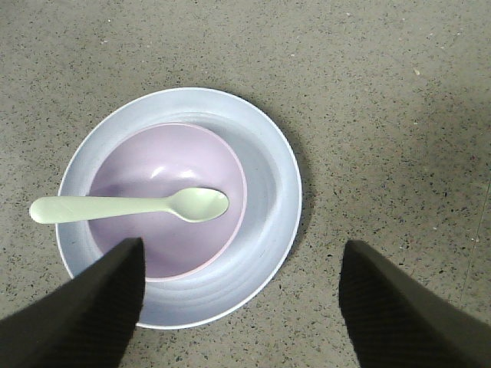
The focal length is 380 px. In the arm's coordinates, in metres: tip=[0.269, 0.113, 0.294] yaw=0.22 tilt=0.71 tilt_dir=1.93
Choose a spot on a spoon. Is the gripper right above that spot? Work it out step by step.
Spoon: at (196, 205)
Spot straight below the gripper: (269, 288)
Offset right in the image ~ -0.063 m
Offset up in the image ~ 0.070 m
Image right, in the arm's axes = (cos(yaw), sin(yaw)) = (cos(0.22), sin(0.22)) = (0.976, 0.218)
Image up, in the arm's axes = (-sin(yaw), cos(yaw)) = (-0.218, 0.976)
Move = offset right * image right + offset up * image up = -0.063 * (0.976, 0.218) + 0.070 * (-0.218, 0.976) = (-0.077, 0.055) m
New position = tip + move = (0.269, 0.113) + (-0.077, 0.055) = (0.192, 0.168) m
Length of the move = sqrt((-0.077)**2 + 0.055**2) = 0.095 m
Lined up (within 0.02 m)? 0.095 >= 0.02, so no
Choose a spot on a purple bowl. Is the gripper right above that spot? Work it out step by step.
Purple bowl: at (166, 159)
Spot straight below the gripper: (269, 288)
Offset right in the image ~ -0.095 m
Offset up in the image ~ 0.116 m
Image right, in the arm's axes = (cos(yaw), sin(yaw)) = (cos(0.22), sin(0.22)) = (0.976, 0.218)
Image up, in the arm's axes = (-sin(yaw), cos(yaw)) = (-0.218, 0.976)
Move = offset right * image right + offset up * image up = -0.095 * (0.976, 0.218) + 0.116 * (-0.218, 0.976) = (-0.118, 0.093) m
New position = tip + move = (0.269, 0.113) + (-0.118, 0.093) = (0.151, 0.206) m
Length of the move = sqrt((-0.118)**2 + 0.093**2) = 0.150 m
Lined up (within 0.02 m)? 0.150 >= 0.02, so no
